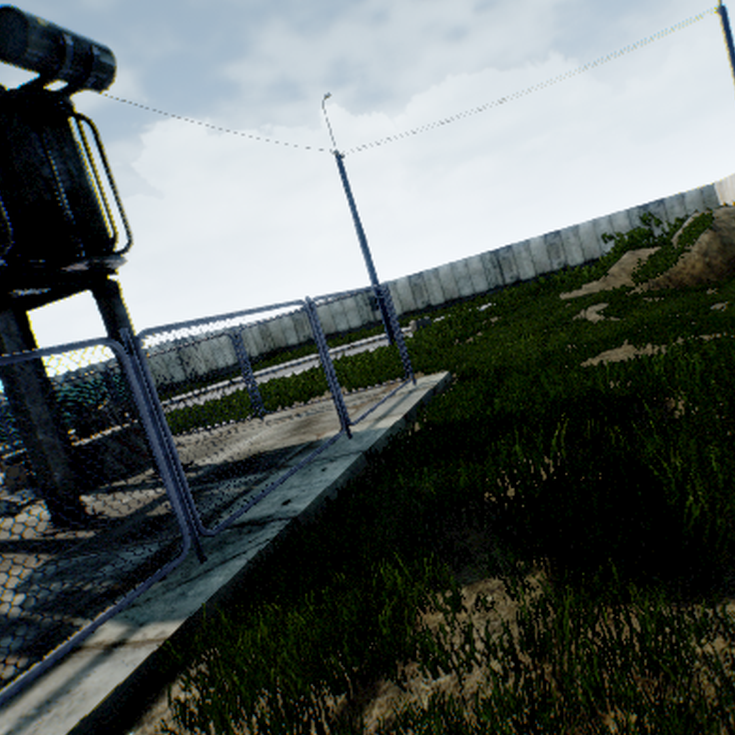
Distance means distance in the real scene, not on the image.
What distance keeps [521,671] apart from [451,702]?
0.42 metres

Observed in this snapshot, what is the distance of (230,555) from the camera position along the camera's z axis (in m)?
5.60

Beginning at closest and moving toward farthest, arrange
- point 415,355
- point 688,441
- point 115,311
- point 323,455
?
point 688,441 → point 323,455 → point 115,311 → point 415,355

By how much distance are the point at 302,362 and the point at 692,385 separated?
2954 centimetres

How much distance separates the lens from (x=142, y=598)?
5.22 metres

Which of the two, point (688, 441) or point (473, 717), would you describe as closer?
point (473, 717)

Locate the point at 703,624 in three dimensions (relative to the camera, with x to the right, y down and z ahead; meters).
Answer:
(1.58, 1.21, 2.72)

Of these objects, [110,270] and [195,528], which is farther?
[110,270]

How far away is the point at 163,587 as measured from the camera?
5337 millimetres

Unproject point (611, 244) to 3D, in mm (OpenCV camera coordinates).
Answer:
(17882, -8963, 42590)

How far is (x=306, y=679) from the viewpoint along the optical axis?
132 inches

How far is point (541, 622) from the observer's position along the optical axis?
335cm

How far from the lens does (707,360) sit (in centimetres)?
663

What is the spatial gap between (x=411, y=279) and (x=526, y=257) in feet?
30.2

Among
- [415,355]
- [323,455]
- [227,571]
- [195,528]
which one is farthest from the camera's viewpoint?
[415,355]

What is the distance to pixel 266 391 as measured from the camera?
18993 millimetres

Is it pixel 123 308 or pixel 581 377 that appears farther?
pixel 123 308

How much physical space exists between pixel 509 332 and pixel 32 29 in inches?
416

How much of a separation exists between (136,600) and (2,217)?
6261 mm

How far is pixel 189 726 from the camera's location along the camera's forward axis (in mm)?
3383

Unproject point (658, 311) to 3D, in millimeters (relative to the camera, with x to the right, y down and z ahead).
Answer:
(5545, -1048, 11027)

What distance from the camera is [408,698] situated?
3100 millimetres

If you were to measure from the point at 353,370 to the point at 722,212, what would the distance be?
11.0 meters
